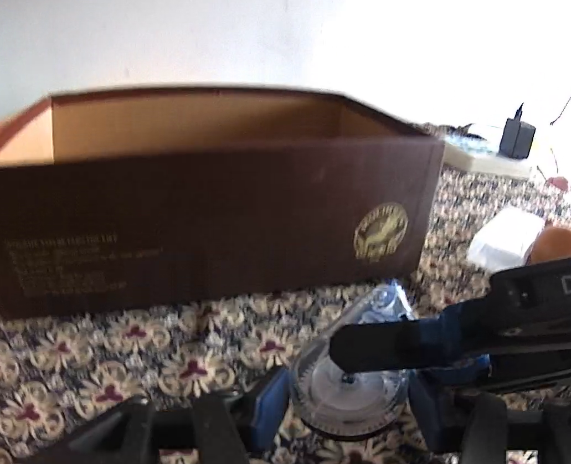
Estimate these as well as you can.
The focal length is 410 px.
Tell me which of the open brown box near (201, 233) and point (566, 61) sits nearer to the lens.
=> the open brown box near (201, 233)
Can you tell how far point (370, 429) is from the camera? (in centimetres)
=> 13.0 centimetres
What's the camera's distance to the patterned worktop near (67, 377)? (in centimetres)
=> 21.2 centimetres
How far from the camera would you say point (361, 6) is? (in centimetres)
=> 76.5 centimetres
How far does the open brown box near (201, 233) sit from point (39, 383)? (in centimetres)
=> 13.8 centimetres
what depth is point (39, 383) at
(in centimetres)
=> 20.3 centimetres
